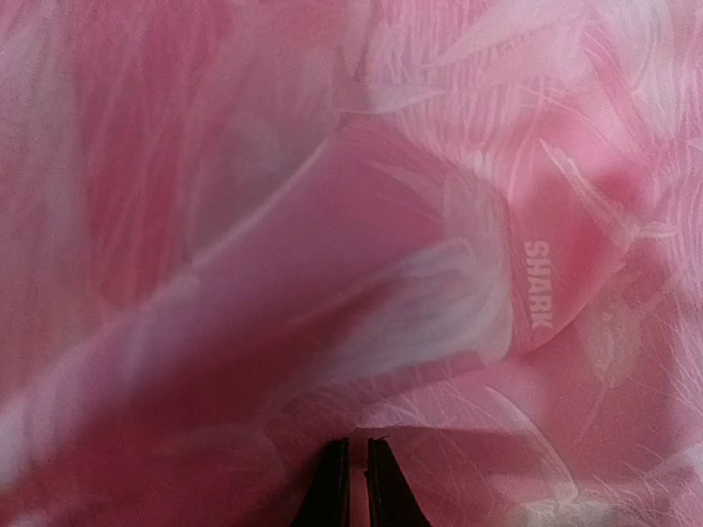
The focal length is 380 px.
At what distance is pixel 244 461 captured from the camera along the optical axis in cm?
8.7

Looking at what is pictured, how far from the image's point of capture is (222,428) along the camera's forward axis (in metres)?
0.088

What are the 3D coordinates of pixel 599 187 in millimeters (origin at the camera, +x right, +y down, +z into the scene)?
(72, -22, 92)

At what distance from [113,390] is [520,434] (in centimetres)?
11.7

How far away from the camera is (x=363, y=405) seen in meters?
0.093

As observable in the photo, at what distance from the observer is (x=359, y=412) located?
0.093 metres

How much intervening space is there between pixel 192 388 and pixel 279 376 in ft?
0.079

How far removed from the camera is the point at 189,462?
85mm

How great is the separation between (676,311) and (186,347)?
0.140m

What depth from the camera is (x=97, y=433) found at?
79 mm

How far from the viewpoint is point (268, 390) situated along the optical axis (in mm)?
90

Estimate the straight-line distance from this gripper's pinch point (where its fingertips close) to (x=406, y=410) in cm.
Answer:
1.9

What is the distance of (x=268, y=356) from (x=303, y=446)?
0.084 ft

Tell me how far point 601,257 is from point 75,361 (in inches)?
6.04

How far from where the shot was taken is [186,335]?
0.290ft

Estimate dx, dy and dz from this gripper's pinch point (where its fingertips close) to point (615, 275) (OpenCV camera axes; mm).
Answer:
(78, -49, 1)

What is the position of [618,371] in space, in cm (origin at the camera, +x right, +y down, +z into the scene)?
(8.2, 3.4, 9.3)

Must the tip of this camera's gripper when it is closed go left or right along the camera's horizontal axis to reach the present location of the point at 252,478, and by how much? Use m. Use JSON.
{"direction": "left", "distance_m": 0.028}

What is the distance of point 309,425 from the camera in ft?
0.295

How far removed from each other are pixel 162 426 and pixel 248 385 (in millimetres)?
29

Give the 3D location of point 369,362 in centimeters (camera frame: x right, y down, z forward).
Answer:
(0.4, 2.6, 9.4)
